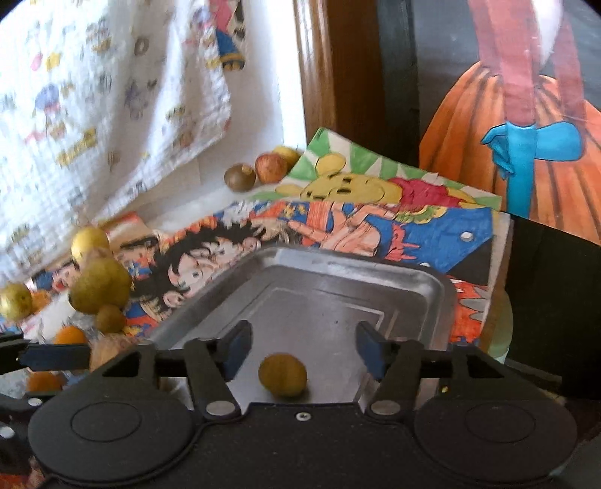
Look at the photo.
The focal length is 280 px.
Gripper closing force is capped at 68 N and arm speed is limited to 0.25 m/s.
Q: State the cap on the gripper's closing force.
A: 68 N
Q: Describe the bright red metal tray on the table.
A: The metal tray is silver-grey, not bright red.
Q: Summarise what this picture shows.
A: A black gripper is held over a metal tray with a small brownish fruit in it, with more fruit and colourful cartoon-printed fabric around it.
Q: From the camera, how far is the tray located at (338, 297), in inches? Just the number.
A: 8.8
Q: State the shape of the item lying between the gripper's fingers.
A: It is roundish, like a slightly uneven ball.
Q: please estimate depth for the point at (327, 85)
I need it in inches. Just the number.
A: 18.0
Q: distance camera the small round greenish-yellow fruit located at (283, 375)
I need it in inches. Just the number.
A: 5.8
